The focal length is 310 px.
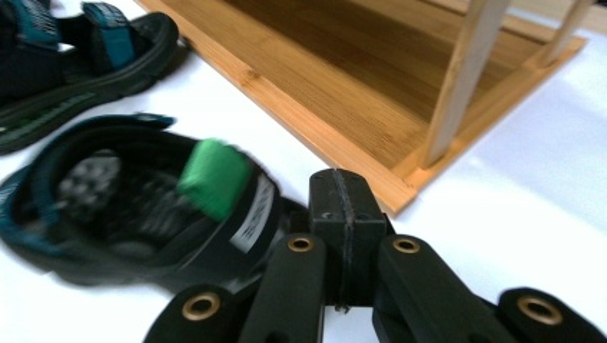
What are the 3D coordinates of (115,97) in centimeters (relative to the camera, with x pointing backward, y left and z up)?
(-27.1, 16.5, 6.5)

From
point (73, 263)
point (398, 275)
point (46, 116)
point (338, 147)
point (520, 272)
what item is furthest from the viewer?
point (46, 116)

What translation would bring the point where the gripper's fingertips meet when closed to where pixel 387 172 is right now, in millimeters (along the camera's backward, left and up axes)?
(-78, -43, 6)

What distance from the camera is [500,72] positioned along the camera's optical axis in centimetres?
23.9

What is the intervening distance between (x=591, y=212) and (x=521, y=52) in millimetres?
146

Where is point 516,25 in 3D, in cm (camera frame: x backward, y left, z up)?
(-27.2, -18.8, 12.9)

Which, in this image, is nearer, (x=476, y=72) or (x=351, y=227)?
(x=351, y=227)

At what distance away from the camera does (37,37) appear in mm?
212

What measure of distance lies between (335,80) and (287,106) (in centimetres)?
4.9

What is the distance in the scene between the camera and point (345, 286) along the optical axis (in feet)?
0.254

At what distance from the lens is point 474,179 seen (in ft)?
0.623

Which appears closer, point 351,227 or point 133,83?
point 351,227

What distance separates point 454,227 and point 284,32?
0.237 m

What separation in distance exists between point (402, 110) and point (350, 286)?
175mm

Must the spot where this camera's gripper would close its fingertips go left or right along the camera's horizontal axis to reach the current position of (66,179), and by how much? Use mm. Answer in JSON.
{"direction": "left", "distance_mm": 120}

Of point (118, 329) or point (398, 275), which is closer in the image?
point (398, 275)

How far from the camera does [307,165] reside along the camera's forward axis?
210 mm

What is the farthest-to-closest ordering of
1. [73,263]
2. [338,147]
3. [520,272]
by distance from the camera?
1. [338,147]
2. [520,272]
3. [73,263]

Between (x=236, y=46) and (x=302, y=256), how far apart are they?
0.277 metres

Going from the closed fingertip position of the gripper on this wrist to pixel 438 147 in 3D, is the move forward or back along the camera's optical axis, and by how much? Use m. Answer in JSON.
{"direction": "forward", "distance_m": 0.064}

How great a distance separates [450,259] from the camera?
0.543 ft

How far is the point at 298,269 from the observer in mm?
62

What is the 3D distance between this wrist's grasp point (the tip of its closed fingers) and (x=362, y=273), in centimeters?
4.1

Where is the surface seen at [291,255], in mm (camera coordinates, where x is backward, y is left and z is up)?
(-66, 2, -18)

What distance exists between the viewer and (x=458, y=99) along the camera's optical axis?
0.147 meters

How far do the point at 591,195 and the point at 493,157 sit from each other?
5.3 cm

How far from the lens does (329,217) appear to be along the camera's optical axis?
78 millimetres
